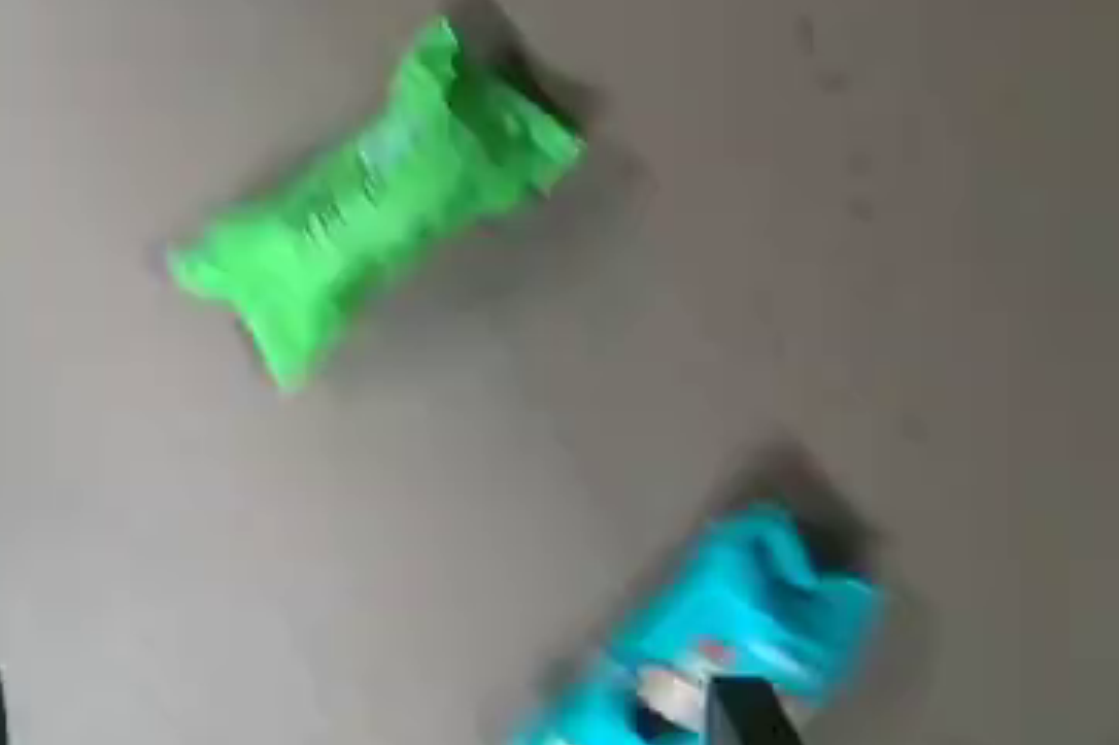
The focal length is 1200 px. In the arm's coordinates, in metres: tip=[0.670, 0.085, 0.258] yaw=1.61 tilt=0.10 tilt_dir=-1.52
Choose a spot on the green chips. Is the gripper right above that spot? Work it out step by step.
Green chips: pixel (375, 196)
Spot straight below the gripper: (482, 343)
Error right in the picture ~ -0.028 m
Error up in the picture ~ 0.053 m
Picture right, in the arm's axes = (cos(yaw), sin(yaw)) = (cos(1.61), sin(1.61)) = (-0.039, 0.999)
Picture up, in the arm's axes = (-sin(yaw), cos(yaw)) = (-0.999, -0.039)
Move = error right * picture right + error up * picture up = -0.028 * (-0.039, 0.999) + 0.053 * (-0.999, -0.039) = (-0.052, -0.030) m
Goal = tip + move = (0.670, 0.085) + (-0.052, -0.030) = (0.618, 0.055) m
Length of the move = sqrt((-0.052)**2 + (-0.030)**2) = 0.060 m
Lined up (within 0.02 m)? 0.060 >= 0.02, so no
